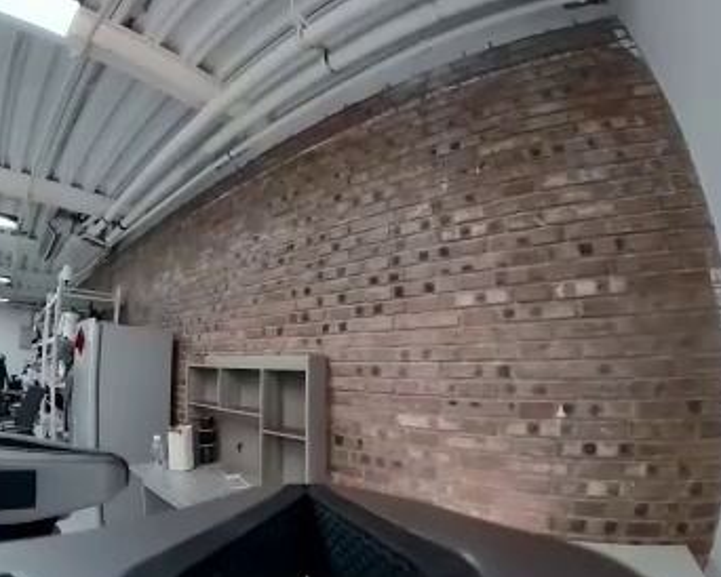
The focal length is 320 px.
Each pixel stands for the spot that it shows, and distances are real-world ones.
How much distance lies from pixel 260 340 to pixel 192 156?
1.172 meters

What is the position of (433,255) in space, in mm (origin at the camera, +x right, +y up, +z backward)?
(257, 117, -1147)

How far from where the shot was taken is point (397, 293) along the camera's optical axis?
3.889ft

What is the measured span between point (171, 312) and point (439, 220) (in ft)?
6.015

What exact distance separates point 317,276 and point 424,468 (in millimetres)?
874

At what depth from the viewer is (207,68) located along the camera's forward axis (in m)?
1.501

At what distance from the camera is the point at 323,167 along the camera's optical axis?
1503 millimetres

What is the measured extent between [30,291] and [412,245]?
4.716m

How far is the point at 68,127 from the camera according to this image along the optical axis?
1569mm

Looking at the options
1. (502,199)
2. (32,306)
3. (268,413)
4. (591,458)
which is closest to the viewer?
(591,458)

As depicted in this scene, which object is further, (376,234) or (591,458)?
(376,234)

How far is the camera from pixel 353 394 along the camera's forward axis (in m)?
1.181

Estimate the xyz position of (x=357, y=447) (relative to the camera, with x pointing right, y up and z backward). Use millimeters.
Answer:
(1, -602, -1125)

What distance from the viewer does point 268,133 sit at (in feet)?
5.144

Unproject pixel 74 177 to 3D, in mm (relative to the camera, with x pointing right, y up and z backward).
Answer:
(-2372, 1051, -2061)

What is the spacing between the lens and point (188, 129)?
1446mm

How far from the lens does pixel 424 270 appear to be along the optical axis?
3.773 feet

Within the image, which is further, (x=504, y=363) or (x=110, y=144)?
(x=110, y=144)

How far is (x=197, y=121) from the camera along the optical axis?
1.408 m

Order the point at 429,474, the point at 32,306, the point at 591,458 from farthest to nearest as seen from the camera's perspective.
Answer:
the point at 32,306 → the point at 429,474 → the point at 591,458

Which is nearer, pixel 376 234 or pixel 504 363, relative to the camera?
pixel 504 363

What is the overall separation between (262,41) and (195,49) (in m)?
0.360

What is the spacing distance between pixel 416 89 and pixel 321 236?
77.7 cm
